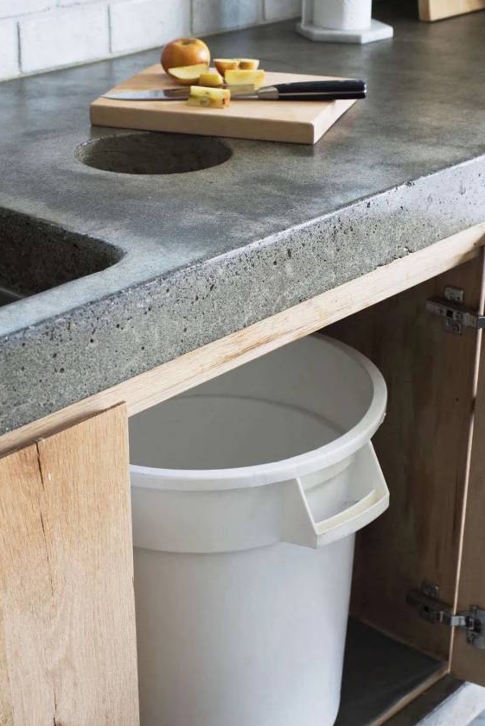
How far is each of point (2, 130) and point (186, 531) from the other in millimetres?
573

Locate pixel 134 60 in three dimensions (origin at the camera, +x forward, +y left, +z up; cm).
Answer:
(181, 17, 48)

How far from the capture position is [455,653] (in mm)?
1646

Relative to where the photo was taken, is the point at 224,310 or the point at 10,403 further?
the point at 224,310

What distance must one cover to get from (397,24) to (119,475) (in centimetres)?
132

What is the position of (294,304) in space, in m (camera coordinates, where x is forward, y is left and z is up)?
(1.12, -0.05, 0.06)

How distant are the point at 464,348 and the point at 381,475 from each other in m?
0.29

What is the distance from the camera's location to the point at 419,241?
126cm

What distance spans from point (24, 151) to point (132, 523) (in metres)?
0.46

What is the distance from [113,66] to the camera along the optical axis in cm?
178

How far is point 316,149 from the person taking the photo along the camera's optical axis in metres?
1.34

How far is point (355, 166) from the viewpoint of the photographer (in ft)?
4.15

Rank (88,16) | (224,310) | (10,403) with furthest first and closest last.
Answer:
(88,16)
(224,310)
(10,403)

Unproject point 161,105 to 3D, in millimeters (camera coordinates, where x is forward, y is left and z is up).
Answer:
(1410, 101, 320)

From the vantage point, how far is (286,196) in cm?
118

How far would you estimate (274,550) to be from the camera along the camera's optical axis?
4.27 feet

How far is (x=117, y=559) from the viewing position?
1013mm

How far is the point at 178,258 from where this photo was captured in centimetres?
102

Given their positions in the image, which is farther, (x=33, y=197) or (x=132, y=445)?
(x=132, y=445)

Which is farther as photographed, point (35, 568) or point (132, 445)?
point (132, 445)

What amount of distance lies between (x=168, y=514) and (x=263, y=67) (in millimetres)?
785

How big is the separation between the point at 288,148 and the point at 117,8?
60 centimetres

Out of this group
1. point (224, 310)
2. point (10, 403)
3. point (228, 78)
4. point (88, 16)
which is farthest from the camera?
point (88, 16)
